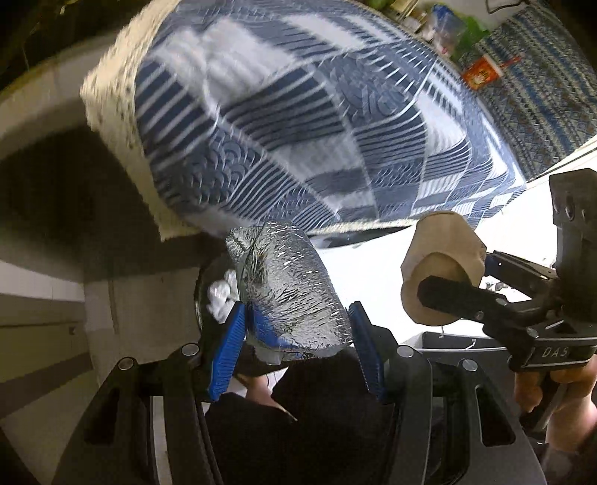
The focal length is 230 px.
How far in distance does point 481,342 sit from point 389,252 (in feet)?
2.353

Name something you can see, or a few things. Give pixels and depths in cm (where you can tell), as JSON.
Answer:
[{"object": "red cup", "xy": [481, 75]}, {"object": "dark trash bin", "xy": [209, 295], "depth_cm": 40.8}, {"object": "crumpled silver foil wrapper", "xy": [287, 295], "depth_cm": 10.6}]

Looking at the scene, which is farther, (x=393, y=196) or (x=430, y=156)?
(x=393, y=196)

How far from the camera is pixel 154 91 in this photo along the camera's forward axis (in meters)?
0.084

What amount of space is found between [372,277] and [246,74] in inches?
46.28

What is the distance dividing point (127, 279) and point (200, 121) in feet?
2.876

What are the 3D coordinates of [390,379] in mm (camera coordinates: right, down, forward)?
(31, 44, 65)

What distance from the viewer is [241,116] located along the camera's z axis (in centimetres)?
13.2

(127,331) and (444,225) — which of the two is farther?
(127,331)

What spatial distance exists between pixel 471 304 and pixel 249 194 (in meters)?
0.207

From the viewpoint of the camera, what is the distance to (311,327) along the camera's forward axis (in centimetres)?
9.8

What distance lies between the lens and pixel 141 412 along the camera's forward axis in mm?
44

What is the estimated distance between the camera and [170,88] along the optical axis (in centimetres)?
8.7

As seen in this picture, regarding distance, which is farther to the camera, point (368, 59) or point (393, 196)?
point (393, 196)

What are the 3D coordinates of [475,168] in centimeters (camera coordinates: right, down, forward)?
(25.5, -11.7, 24.8)

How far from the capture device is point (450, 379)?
6.0 centimetres

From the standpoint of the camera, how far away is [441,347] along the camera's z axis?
3.384 ft

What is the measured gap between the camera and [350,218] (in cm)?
43.3
